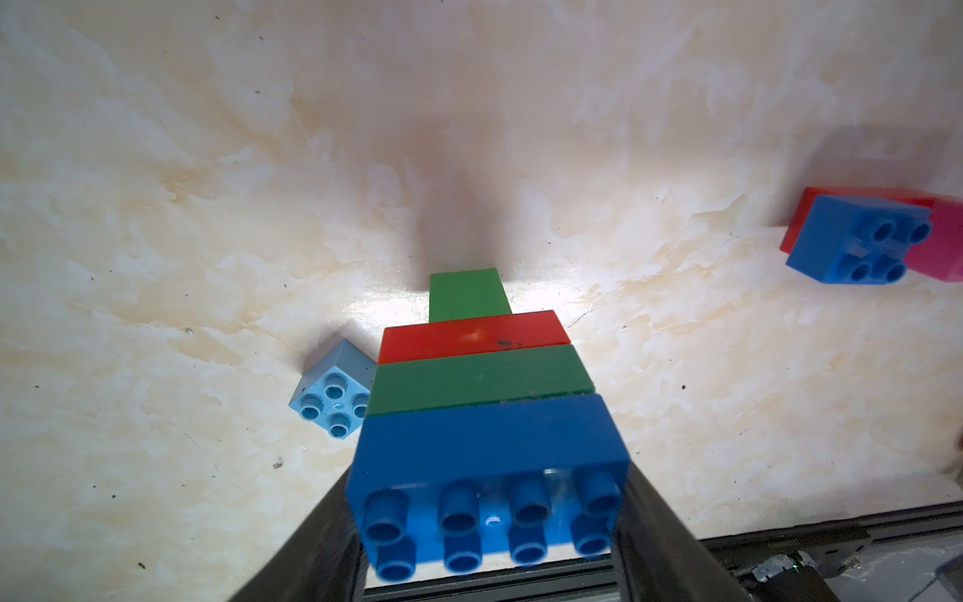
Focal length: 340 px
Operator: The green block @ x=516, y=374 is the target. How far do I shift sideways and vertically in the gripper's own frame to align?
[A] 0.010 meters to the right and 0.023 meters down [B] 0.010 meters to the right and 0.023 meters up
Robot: B
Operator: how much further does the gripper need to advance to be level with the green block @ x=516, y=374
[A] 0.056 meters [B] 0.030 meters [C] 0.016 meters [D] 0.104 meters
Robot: C
